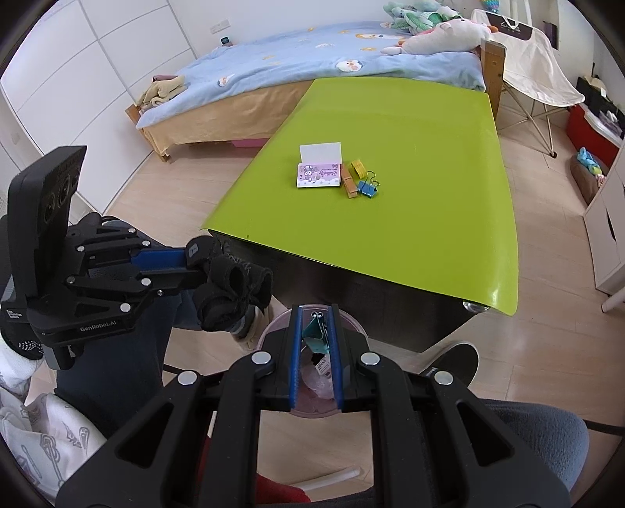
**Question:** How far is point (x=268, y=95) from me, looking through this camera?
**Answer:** Point (x=268, y=95) has a depth from the camera of 734 mm.

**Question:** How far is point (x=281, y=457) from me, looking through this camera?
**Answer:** Point (x=281, y=457) has a depth from the camera of 456 mm.

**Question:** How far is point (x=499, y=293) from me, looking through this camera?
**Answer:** Point (x=499, y=293) has a depth from the camera of 203 mm.

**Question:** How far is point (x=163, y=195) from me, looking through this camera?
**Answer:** Point (x=163, y=195) has a depth from the camera of 1231 mm.

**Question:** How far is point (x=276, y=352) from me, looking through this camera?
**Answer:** Point (x=276, y=352) has a depth from the camera of 85 mm.

